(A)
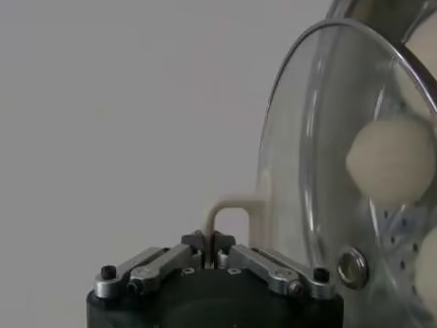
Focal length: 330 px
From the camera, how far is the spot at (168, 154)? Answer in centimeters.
57.5 centimetres
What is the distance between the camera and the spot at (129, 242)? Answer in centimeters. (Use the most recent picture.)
55.6 centimetres
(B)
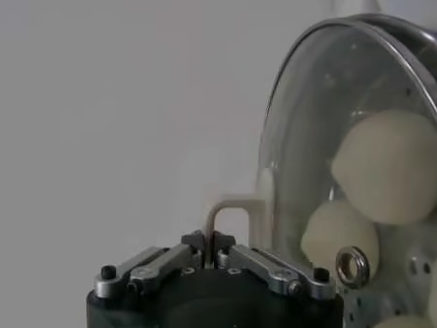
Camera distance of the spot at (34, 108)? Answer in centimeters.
57.1 centimetres
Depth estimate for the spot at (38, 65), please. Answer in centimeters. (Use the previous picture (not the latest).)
55.9 centimetres
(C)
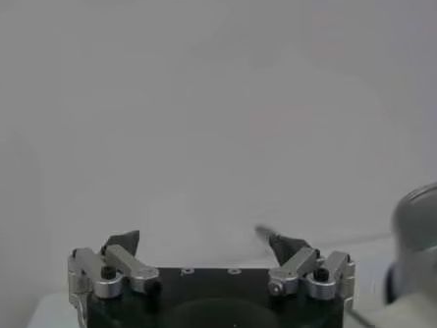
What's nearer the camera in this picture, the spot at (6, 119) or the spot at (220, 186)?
the spot at (6, 119)
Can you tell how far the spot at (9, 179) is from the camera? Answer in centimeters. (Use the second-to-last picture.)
54.5 centimetres
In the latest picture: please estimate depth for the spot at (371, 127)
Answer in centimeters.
59.0 centimetres
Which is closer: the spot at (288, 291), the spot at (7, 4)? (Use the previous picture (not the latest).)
the spot at (288, 291)
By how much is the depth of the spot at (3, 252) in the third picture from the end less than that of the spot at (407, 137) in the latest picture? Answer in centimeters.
8.1 centimetres
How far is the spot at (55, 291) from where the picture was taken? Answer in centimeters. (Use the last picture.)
52.1 centimetres
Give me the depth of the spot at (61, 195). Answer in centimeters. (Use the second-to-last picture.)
55.4 centimetres
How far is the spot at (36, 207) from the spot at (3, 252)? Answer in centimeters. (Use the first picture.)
9.8 centimetres
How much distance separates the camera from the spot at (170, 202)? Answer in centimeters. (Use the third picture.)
53.3 centimetres
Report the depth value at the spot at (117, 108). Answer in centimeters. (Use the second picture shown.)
59.5 centimetres
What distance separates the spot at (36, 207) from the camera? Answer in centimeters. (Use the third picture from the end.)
54.4 centimetres
